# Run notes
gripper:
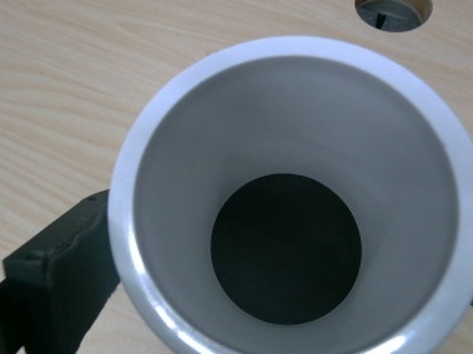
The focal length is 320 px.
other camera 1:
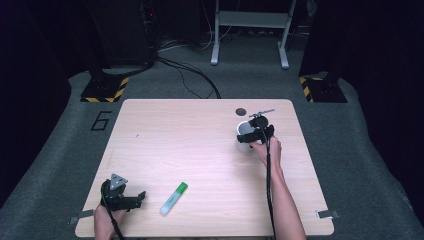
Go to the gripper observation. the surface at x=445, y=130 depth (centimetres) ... 6.7
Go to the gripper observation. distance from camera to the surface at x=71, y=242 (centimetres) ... 6.3
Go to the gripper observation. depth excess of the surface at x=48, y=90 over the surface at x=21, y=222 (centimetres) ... 3.3
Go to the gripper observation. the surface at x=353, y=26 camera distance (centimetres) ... 20.9
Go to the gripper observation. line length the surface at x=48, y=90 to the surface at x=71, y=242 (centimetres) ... 19.5
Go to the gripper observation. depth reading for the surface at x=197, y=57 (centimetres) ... 21.5
